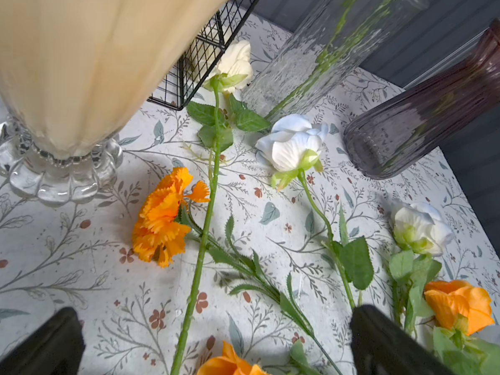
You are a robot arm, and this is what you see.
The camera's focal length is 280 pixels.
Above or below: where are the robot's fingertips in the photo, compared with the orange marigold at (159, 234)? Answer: The robot's fingertips appear below the orange marigold at (159, 234) in the photo.
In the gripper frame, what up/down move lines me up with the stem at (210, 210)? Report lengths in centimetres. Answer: The gripper's vertical error to the stem at (210, 210), expressed in its own frame, is 6.2 cm down.
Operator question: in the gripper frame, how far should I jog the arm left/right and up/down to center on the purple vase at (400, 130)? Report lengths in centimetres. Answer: In the gripper frame, pointing the fingers straight at the purple vase at (400, 130) calls for a shift of 26.3 cm right and 5.5 cm down.
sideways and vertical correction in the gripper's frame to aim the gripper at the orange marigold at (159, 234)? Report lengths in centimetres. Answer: To line the gripper up with the orange marigold at (159, 234) in its own frame, it should move 3.9 cm left and 5.0 cm down.
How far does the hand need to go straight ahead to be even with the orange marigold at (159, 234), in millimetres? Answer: Approximately 98 mm.
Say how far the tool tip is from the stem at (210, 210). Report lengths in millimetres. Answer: The fingertips are 155 mm from the stem at (210, 210).
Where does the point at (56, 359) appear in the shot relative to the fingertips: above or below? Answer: The point at (56, 359) appears below the fingertips in the shot.
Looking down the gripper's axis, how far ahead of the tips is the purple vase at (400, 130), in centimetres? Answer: Approx. 31.0 cm.
